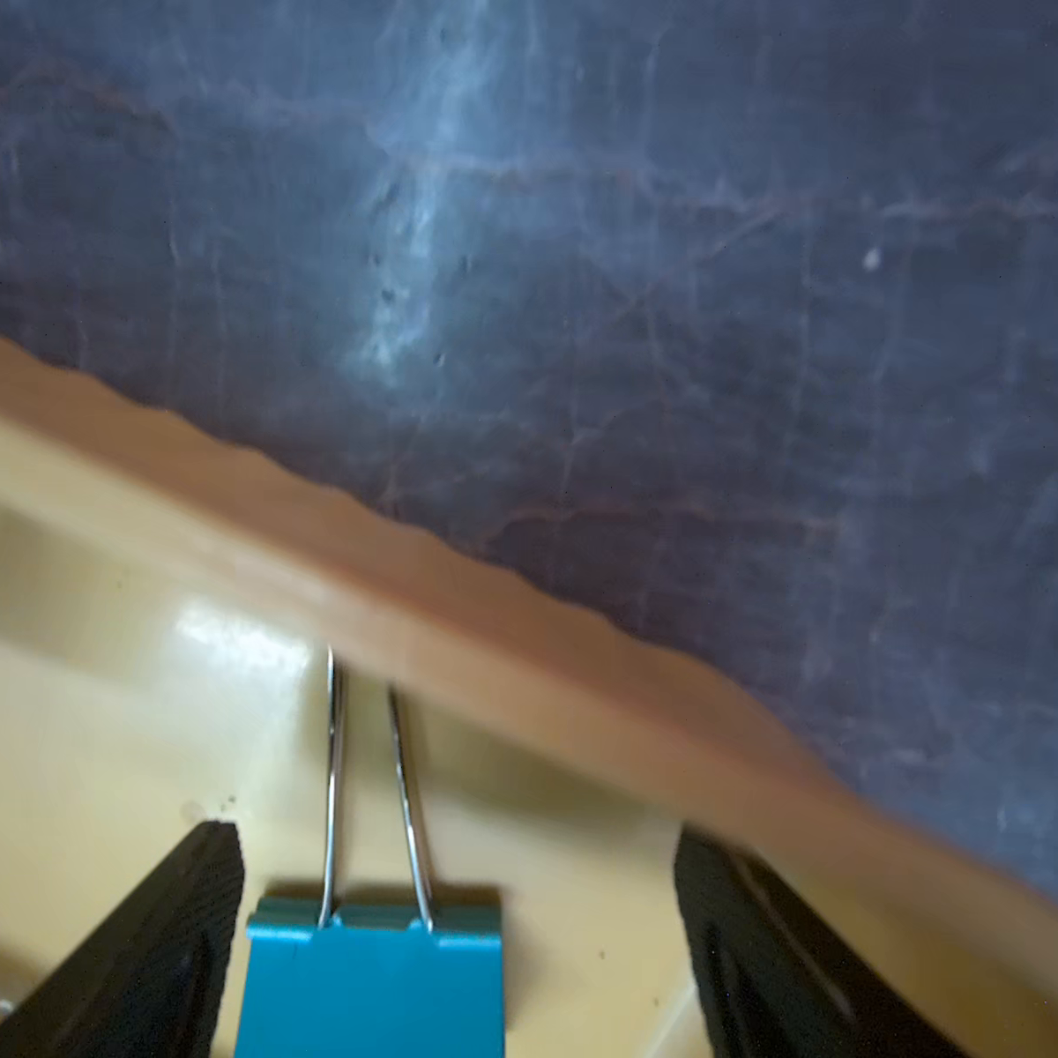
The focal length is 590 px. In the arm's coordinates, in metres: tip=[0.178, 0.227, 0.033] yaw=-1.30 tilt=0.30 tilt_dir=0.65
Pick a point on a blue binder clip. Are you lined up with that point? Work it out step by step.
Blue binder clip: pixel (369, 979)
Going straight down, the gripper lands at: (466, 779)
Offset right in the image ≈ -0.016 m
Offset up in the image ≈ -0.033 m
Image right, in the arm's axes = (cos(yaw), sin(yaw)) = (cos(-1.30), sin(-1.30)) = (0.267, -0.964)
Image up, in the arm's axes = (-sin(yaw), cos(yaw)) = (0.964, 0.267)
Move = offset right · image right + offset up · image up = -0.016 · (0.267, -0.964) + (-0.033) · (0.964, 0.267) = (-0.036, 0.007) m
Target = tip + move = (0.178, 0.227) + (-0.036, 0.007) = (0.142, 0.234) m
Length of the move = √((-0.036)² + 0.007²) = 0.037 m
Lined up (within 0.02 m)? 0.037 ≥ 0.02, so no
